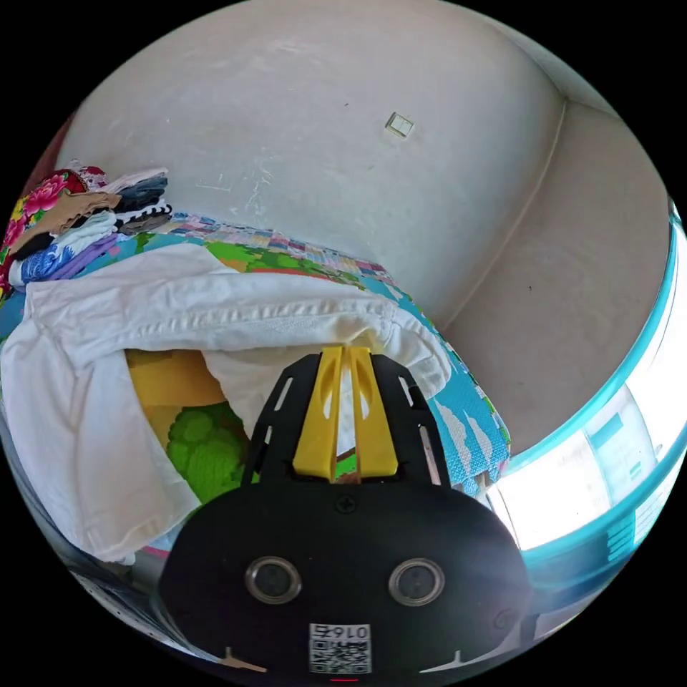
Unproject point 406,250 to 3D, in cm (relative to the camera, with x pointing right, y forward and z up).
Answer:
(42.7, 129.3, 69.9)

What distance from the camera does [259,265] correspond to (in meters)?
0.623

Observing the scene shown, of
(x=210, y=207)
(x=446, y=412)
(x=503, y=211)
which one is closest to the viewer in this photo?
(x=446, y=412)

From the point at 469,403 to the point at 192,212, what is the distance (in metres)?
1.527

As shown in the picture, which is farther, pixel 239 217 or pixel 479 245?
pixel 479 245

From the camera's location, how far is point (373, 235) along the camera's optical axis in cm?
117.1

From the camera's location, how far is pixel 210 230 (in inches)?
29.36

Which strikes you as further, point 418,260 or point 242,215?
point 418,260

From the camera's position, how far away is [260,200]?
856 mm

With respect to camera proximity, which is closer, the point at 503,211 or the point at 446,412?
the point at 446,412

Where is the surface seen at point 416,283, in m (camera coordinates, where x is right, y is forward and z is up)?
(0.563, 1.524, 0.533)

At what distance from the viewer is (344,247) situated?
1.191 metres

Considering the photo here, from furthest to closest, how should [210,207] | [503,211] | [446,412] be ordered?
1. [503,211]
2. [210,207]
3. [446,412]

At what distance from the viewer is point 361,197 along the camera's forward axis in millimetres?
976

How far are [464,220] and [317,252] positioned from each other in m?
1.134

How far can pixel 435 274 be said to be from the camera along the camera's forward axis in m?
1.498

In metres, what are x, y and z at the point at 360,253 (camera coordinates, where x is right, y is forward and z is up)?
(0.092, 1.247, 0.635)

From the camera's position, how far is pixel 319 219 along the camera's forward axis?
102.4 centimetres

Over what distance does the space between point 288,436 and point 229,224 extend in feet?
4.176

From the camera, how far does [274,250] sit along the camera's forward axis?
799mm

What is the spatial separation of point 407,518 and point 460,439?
1.492 feet

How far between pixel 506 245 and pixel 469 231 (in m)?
0.521

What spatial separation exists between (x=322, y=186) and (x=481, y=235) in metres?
1.316
